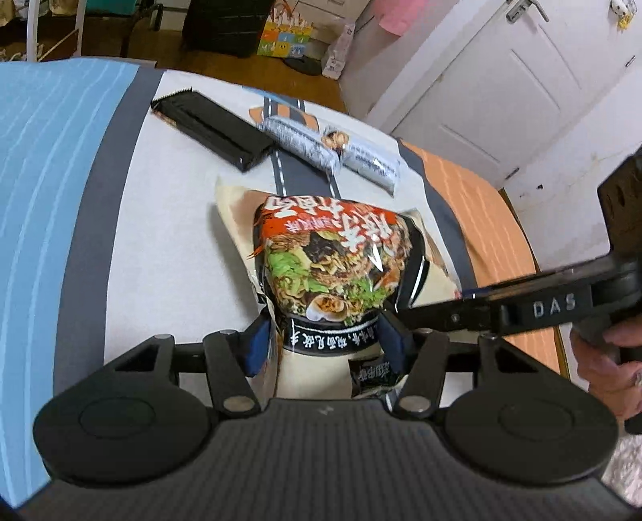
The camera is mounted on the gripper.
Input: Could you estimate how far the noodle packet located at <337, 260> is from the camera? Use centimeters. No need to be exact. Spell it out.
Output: sixteen centimetres
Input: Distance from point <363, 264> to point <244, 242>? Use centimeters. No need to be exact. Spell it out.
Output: seven centimetres
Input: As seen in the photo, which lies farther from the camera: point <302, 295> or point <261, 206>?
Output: point <261, 206>
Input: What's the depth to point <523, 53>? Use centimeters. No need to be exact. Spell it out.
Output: eighty-one centimetres
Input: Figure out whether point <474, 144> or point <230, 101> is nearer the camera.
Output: point <230, 101>
